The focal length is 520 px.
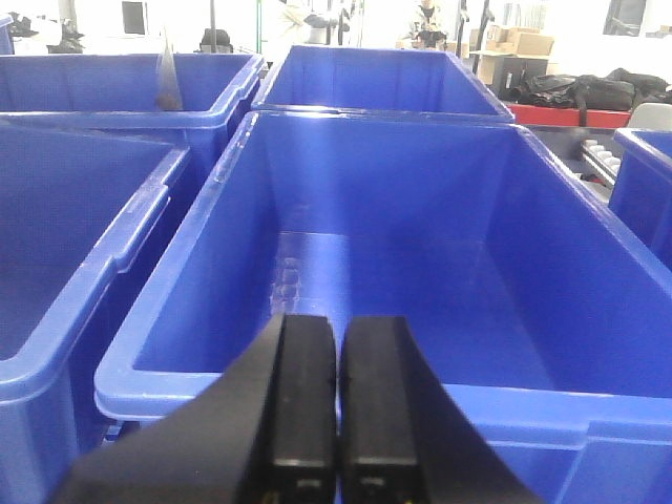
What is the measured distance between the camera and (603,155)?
41.66 inches

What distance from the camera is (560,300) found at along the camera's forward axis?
0.485 m

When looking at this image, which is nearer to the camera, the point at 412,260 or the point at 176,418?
the point at 176,418

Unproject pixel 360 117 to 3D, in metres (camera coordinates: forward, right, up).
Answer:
(0.639, 0.045, 0.138)

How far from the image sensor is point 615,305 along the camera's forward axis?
1.309 ft

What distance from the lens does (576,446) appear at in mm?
246

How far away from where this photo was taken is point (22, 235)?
0.576 metres

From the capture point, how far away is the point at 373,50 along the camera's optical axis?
1029 millimetres

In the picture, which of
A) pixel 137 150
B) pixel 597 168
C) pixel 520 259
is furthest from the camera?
pixel 597 168

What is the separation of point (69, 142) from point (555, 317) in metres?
0.508

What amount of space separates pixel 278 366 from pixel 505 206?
59.9 cm

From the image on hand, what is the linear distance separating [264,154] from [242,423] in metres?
0.586

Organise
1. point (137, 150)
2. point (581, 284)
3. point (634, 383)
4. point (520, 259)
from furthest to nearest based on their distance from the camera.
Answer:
1. point (520, 259)
2. point (137, 150)
3. point (581, 284)
4. point (634, 383)

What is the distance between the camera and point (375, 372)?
0.093m

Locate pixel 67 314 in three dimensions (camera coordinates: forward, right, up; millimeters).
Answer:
(294, -145, -48)

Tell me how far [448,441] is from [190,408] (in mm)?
38

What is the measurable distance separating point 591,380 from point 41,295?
1.763 ft

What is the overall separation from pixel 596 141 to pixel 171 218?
0.984m

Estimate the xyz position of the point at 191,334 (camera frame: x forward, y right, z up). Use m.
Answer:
(0.357, -0.091, -0.073)

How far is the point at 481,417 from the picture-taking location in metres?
0.244

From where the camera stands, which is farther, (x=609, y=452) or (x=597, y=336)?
(x=597, y=336)

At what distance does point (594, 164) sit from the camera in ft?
3.497

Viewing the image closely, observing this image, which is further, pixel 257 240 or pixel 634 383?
pixel 257 240
